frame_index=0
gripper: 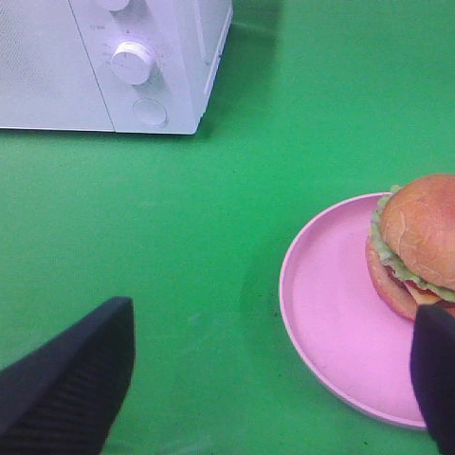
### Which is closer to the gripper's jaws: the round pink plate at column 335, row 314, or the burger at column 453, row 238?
The burger.

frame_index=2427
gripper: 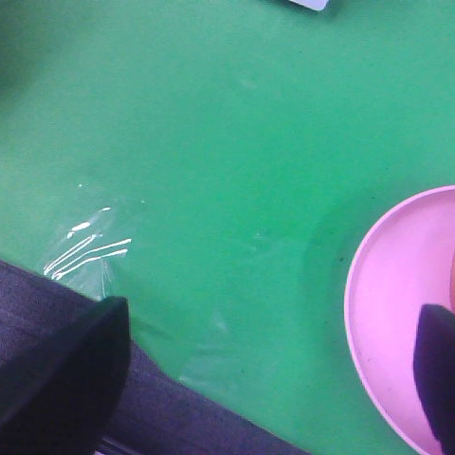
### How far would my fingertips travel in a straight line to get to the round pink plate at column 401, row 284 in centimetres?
26.1 cm.

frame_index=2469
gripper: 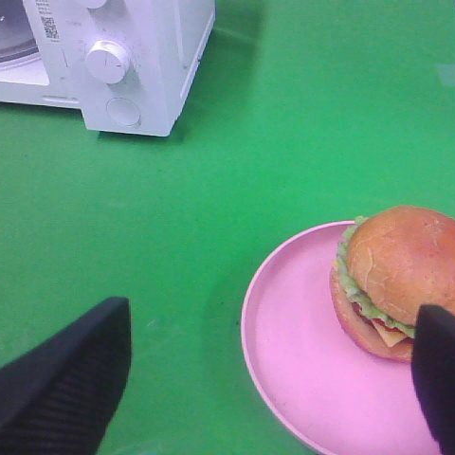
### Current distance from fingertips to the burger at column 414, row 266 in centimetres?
21.2 cm.

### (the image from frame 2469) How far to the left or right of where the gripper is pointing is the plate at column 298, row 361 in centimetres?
Right by 1.9 cm.

